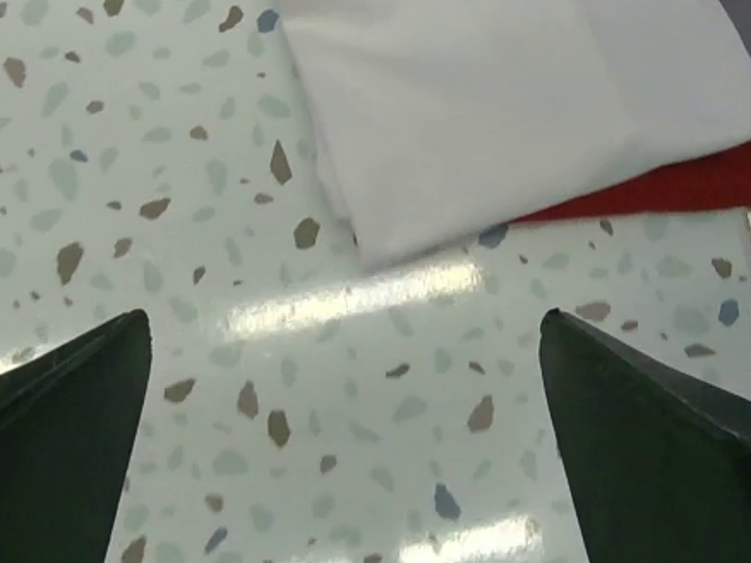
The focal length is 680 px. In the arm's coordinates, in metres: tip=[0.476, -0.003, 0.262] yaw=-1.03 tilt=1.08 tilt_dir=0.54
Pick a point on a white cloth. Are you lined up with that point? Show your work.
White cloth: at (513, 40)
Spot straight below the gripper: (349, 364)
Gap right in the picture ≈ 0.088 m
Gap up in the picture ≈ 0.168 m
Picture right, in the arm's axes = (cos(yaw), sin(yaw)) = (cos(-1.03), sin(-1.03)) = (0.515, -0.857)
Picture up, in the arm's axes = (-sin(yaw), cos(yaw)) = (0.857, 0.515)
Move = gap right × picture right + gap up × picture up = 0.088 × (0.515, -0.857) + 0.168 × (0.857, 0.515) = (0.189, 0.011) m
Target = tip + move = (0.476, -0.003) + (0.189, 0.011) = (0.665, 0.008) m
Distance to move = √(0.189² + 0.011²) = 0.189 m
Lined up (within 0.02 m)? 0.189 ≥ 0.02, so no
